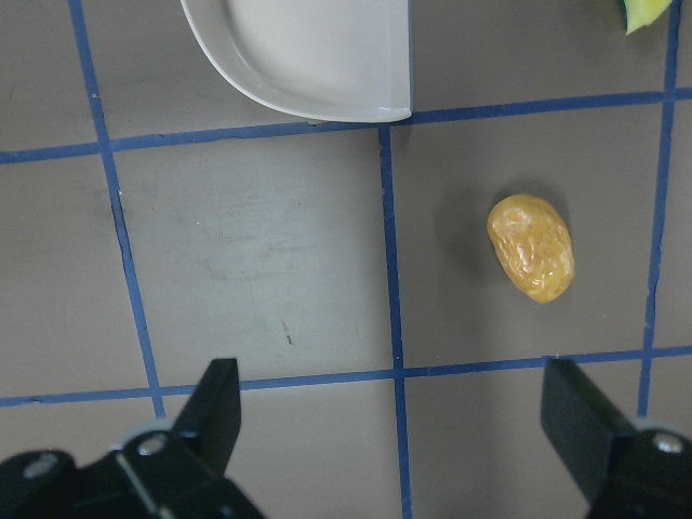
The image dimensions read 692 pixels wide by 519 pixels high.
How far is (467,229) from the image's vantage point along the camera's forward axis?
44.4 cm

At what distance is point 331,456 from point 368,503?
6.0 centimetres

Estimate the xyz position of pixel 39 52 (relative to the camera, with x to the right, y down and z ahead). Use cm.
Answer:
(-25.5, -16.9, 40.7)

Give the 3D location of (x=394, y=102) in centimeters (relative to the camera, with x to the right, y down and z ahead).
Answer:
(3.7, -13.1, 42.1)

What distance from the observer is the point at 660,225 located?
445mm

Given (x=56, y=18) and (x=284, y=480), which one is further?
(x=284, y=480)

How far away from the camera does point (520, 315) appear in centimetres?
45.9

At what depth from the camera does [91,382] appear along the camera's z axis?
46.4cm

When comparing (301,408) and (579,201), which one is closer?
(579,201)

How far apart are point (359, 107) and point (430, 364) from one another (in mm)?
241

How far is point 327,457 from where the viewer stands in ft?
1.59

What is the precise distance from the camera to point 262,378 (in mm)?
468

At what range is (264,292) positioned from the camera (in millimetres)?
452

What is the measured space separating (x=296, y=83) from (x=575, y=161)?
0.25 metres

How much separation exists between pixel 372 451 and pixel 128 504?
423 millimetres

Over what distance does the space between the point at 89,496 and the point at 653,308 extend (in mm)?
491

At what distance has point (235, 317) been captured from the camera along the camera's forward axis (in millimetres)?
454

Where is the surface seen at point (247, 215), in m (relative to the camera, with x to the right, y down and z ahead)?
(-0.091, -0.037, 0.438)

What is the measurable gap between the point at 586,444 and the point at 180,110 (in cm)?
40.0

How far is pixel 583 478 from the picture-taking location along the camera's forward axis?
0.378 ft

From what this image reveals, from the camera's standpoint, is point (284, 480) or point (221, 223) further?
point (284, 480)
